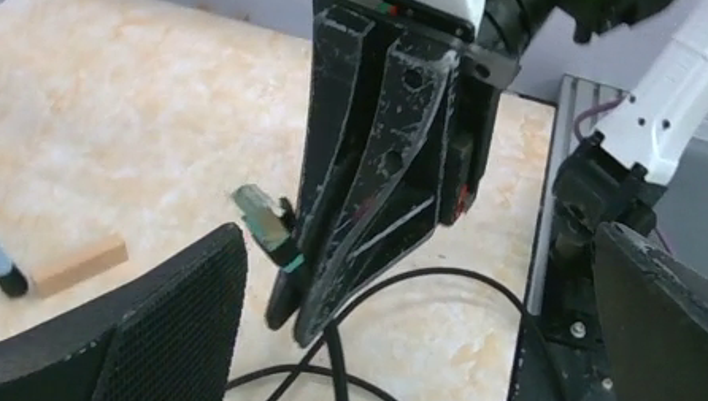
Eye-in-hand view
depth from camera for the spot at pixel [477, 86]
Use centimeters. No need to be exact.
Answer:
About 25 centimeters.
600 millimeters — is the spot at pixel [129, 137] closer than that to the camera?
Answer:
Nope.
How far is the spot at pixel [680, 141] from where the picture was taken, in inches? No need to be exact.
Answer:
About 21 inches.
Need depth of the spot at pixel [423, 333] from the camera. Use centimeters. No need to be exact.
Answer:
About 61 centimeters.
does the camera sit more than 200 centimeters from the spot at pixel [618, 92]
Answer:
Nope.
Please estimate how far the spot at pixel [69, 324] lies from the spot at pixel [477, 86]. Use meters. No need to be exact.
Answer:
About 0.19 meters.
